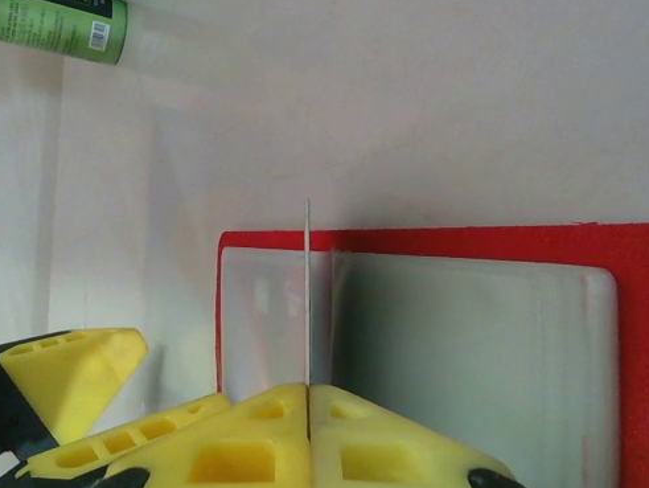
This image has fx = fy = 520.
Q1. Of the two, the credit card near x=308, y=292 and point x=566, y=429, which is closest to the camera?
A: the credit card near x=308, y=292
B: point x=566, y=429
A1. B

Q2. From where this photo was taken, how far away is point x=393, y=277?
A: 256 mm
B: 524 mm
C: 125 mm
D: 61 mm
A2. C

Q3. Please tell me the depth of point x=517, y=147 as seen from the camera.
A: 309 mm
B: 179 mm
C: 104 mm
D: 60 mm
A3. C

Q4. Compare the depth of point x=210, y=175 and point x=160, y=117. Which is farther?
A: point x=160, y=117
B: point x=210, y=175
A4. A

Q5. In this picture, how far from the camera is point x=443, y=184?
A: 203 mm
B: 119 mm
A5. B

